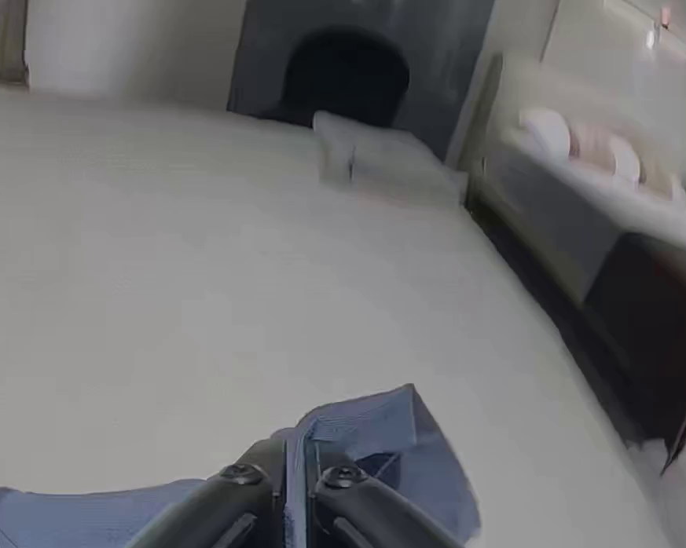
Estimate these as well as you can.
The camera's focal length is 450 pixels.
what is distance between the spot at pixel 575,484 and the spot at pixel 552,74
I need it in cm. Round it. 275 cm
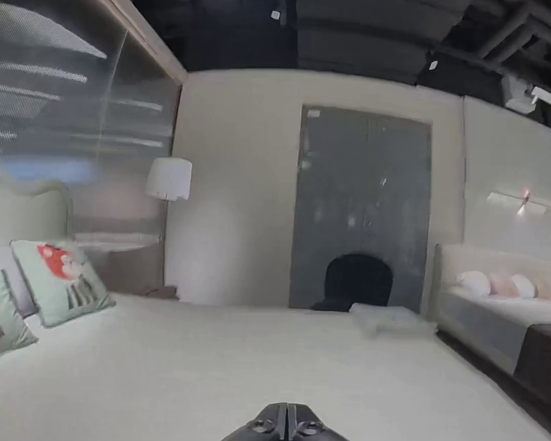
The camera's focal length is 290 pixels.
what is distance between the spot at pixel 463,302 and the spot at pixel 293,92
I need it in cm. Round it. 271 cm
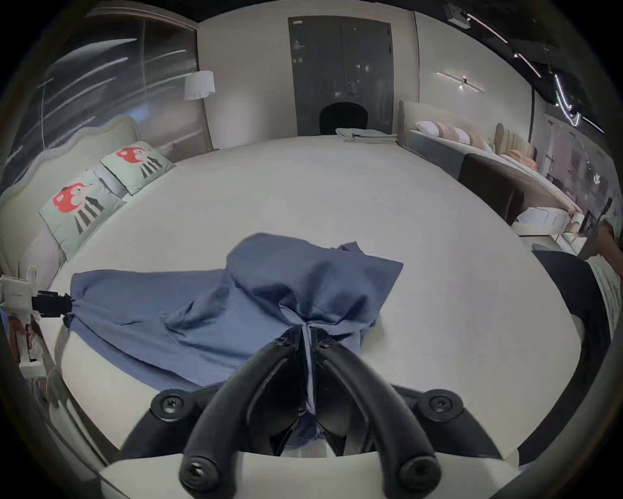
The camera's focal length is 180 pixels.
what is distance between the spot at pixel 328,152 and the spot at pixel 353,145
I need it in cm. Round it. 22 cm
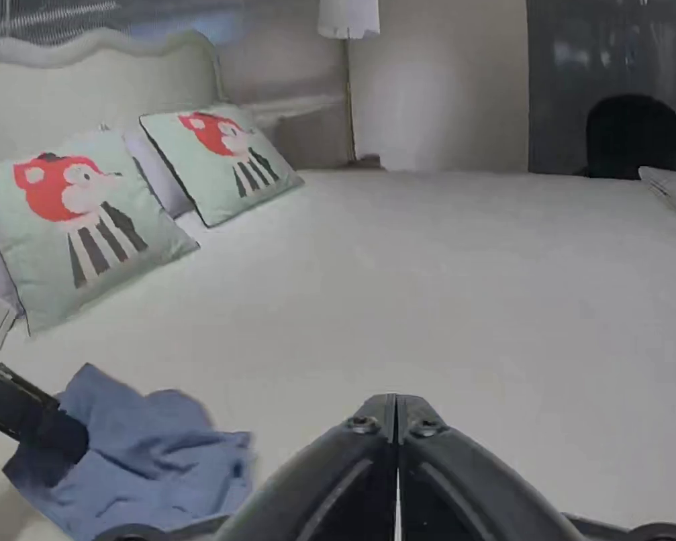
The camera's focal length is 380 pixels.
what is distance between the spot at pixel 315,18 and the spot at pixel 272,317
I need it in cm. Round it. 240 cm
